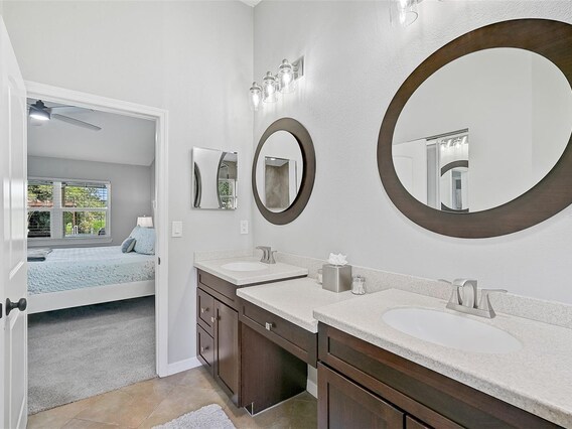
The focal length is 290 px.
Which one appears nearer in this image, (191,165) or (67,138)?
(191,165)

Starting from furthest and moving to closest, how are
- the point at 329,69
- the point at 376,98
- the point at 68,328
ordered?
the point at 68,328 → the point at 329,69 → the point at 376,98

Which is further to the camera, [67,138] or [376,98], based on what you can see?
[67,138]

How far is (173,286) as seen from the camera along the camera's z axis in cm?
239

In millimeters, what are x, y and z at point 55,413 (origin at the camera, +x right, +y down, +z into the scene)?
(-1500, 1296, 1889)

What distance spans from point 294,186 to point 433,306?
1.31 m

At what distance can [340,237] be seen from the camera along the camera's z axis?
1.89 m

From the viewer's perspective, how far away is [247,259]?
259 centimetres

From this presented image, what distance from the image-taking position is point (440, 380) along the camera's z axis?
0.82 meters

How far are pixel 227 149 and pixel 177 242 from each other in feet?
3.04

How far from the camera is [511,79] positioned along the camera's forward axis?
3.81 ft

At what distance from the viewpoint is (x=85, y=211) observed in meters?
5.74

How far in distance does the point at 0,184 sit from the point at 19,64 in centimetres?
121

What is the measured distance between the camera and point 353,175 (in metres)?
1.80

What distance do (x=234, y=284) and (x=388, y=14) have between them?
1.78 m

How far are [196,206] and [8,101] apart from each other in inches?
54.0

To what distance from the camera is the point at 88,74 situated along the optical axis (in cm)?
202

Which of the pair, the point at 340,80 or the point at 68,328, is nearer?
the point at 340,80

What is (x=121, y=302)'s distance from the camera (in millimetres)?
4184

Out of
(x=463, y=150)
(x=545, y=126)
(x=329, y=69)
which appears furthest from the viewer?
(x=329, y=69)

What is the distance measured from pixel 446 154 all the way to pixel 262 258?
154cm

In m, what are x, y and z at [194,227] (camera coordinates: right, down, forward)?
(-0.78, 0.11, 2.48)

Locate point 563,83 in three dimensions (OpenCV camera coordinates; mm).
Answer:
(976, -463, 1048)
